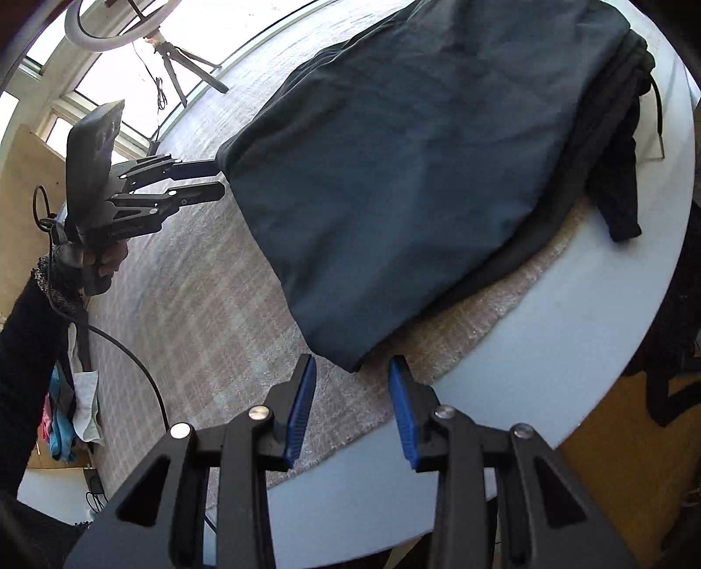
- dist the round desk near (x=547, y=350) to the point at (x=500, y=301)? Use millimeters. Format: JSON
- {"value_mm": 36}
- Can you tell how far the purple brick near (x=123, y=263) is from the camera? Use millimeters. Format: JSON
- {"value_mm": null}
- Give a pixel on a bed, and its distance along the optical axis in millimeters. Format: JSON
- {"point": null, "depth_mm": null}
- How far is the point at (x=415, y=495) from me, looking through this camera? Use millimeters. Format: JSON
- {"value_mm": 125}
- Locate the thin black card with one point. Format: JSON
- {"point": null}
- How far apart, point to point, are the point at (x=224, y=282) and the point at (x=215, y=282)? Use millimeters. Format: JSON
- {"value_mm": 16}
